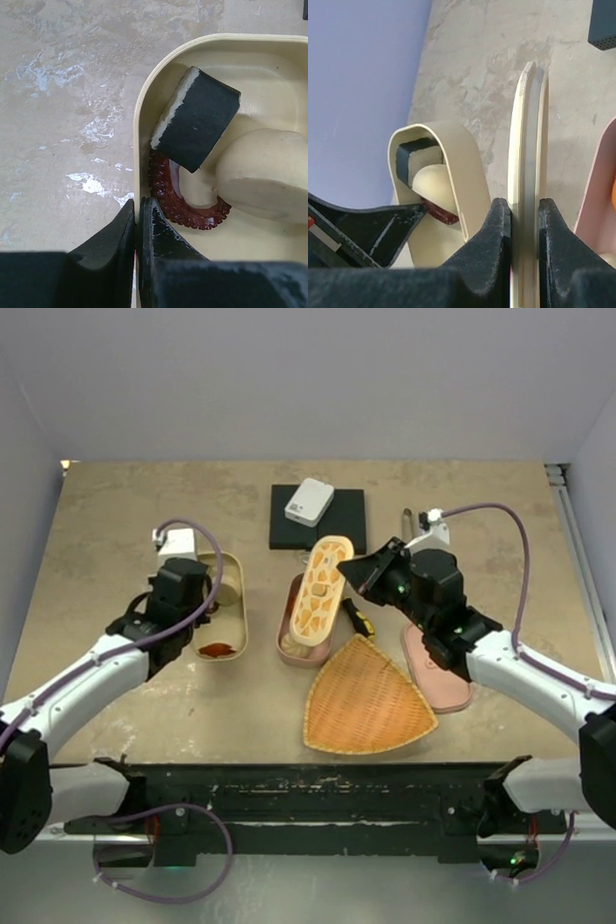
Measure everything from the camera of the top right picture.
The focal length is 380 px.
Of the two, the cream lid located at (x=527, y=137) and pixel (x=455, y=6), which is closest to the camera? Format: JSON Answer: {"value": "cream lid located at (x=527, y=137)"}
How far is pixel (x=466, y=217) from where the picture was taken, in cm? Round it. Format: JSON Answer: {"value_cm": 33}
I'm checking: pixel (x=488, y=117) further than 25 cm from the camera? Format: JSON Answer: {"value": true}
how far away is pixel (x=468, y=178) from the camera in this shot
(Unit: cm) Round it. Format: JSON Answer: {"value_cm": 33}
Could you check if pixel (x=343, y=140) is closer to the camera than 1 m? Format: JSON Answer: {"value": true}
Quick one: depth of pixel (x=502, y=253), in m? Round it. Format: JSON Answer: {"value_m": 0.09}
